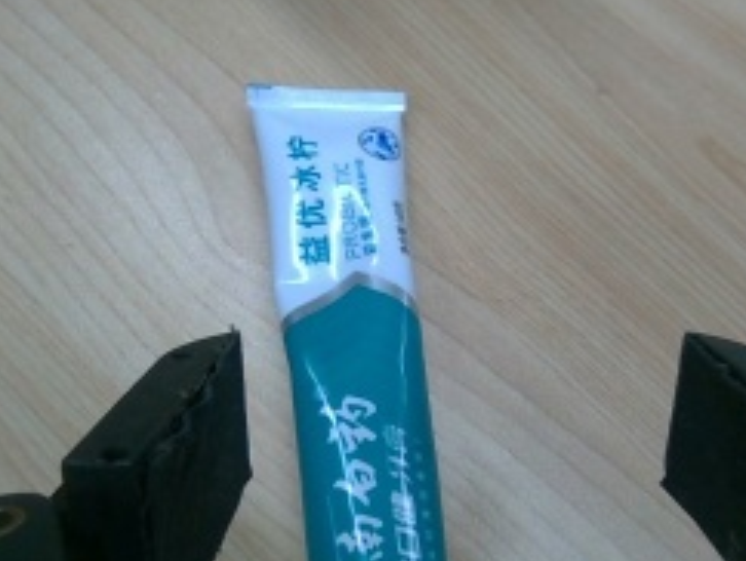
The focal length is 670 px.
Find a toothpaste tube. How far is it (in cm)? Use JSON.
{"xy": [328, 131], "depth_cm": 18.4}
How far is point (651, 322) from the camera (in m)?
0.191
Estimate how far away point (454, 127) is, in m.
0.206
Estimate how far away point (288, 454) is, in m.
0.171
